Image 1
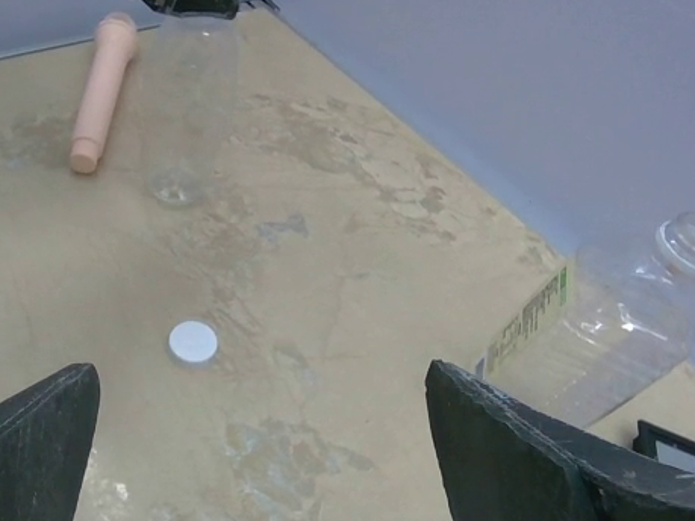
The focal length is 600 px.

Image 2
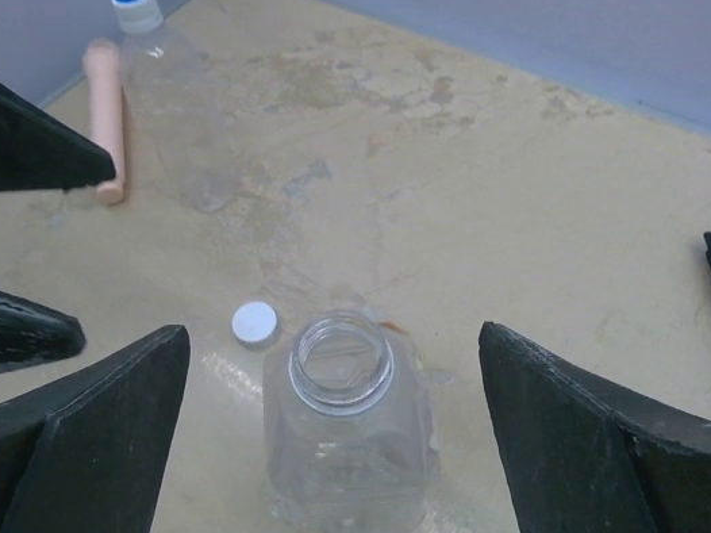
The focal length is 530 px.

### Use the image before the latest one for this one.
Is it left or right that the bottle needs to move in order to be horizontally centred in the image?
Left.

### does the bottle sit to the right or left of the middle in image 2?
Left.

